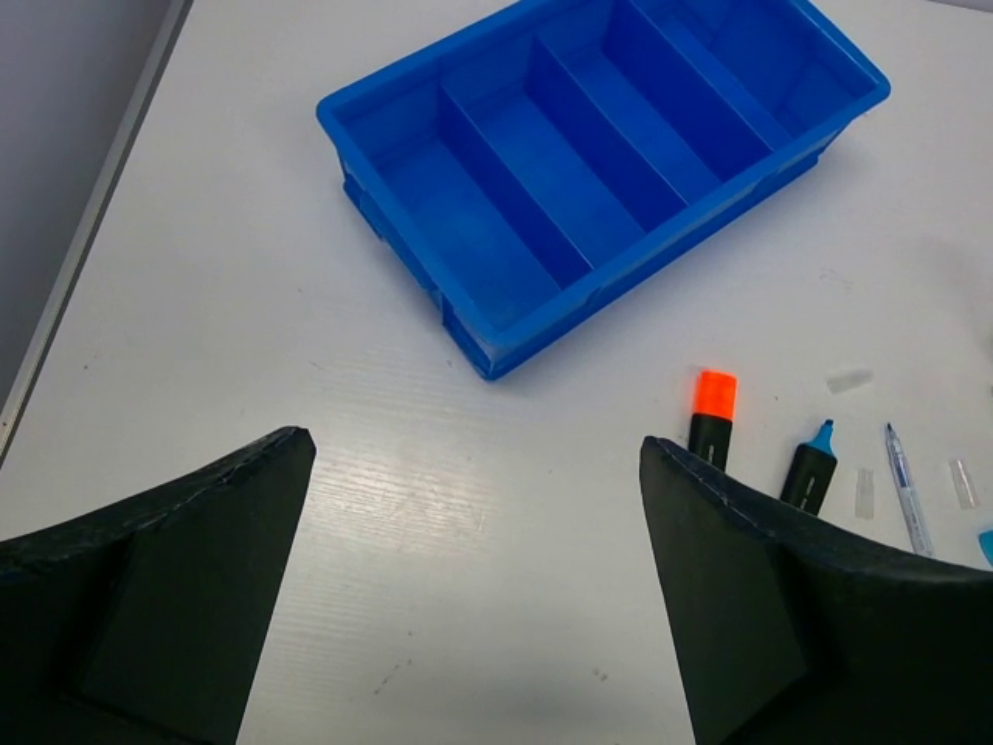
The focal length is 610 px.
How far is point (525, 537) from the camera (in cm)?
39.0
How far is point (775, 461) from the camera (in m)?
0.417
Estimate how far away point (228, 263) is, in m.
0.428
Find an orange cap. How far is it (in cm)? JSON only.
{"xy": [716, 387], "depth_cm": 41.5}
